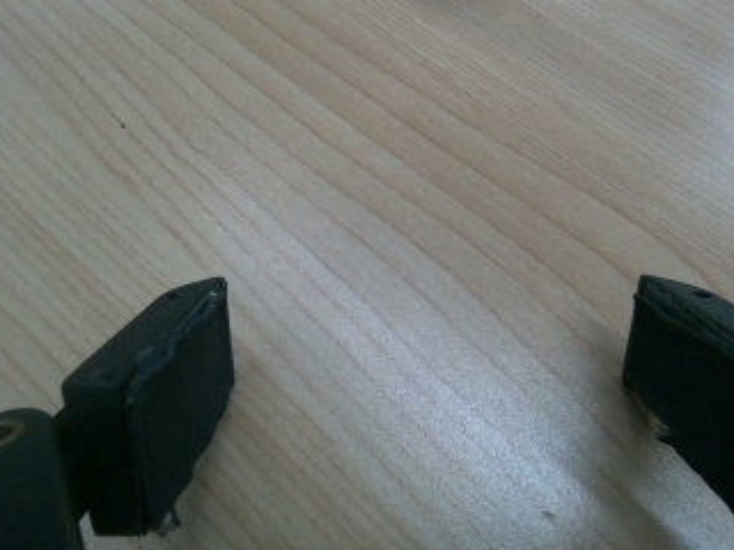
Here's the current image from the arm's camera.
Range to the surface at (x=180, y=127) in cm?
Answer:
14.0 cm from the camera.
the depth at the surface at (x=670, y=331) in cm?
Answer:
7.4 cm or so.
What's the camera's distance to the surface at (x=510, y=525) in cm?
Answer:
Close to 8.9 cm.
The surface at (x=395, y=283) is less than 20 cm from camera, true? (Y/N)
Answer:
Y
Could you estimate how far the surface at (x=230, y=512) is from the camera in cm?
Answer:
Maybe 9.2 cm.
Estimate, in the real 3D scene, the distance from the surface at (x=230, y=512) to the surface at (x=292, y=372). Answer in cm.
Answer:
Approximately 2.8 cm.
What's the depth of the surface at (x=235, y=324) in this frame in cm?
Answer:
It's 11.1 cm away.
